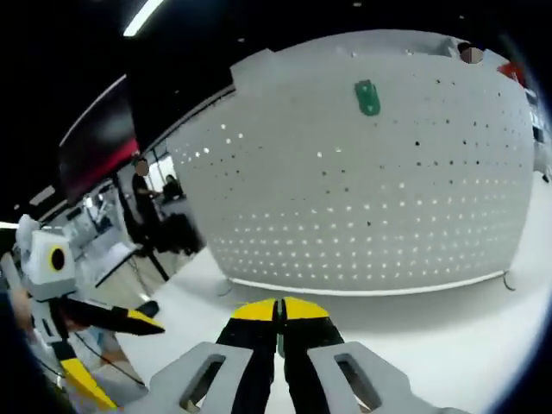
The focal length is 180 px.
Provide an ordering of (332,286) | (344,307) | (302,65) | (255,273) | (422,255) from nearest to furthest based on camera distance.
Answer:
(422,255) → (344,307) → (332,286) → (255,273) → (302,65)

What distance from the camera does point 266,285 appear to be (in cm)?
39.3

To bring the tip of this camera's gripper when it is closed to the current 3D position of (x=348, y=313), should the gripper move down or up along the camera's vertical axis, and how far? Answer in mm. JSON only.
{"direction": "down", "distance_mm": 119}

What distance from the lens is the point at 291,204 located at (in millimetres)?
268

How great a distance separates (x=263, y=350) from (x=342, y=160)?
212 millimetres

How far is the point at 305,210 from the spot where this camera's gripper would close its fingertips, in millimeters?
150

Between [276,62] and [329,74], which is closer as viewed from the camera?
[329,74]

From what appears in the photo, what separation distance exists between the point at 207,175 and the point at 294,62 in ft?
9.045

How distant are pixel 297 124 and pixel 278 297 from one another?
1.053 feet

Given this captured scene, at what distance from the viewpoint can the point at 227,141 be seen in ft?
0.852

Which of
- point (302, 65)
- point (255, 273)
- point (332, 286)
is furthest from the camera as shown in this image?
point (302, 65)

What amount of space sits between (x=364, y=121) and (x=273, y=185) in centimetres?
15.4

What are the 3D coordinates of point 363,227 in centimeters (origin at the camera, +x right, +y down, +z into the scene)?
(11.9, 2.0, 23.8)

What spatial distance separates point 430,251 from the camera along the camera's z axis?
20.6cm

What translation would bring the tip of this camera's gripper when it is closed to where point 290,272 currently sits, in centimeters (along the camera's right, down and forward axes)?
(1.0, 5.9, 21.0)

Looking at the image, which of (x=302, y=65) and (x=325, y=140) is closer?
(x=325, y=140)

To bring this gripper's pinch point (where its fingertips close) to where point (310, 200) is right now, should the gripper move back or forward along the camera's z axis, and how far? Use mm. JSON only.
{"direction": "forward", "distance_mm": 125}

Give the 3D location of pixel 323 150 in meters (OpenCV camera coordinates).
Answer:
(0.055, -0.078, 0.214)

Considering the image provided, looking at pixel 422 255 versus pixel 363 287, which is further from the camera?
pixel 363 287

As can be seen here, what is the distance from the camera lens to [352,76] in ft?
0.508

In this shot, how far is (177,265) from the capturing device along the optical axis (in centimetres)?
223.6

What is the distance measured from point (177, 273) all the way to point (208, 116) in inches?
20.34

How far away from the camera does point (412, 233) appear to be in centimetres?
20.9

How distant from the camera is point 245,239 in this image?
1.125 ft

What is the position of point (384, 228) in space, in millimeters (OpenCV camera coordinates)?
(147, 21, 225)

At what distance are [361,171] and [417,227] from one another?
11.6cm

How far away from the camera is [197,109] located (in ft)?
11.171
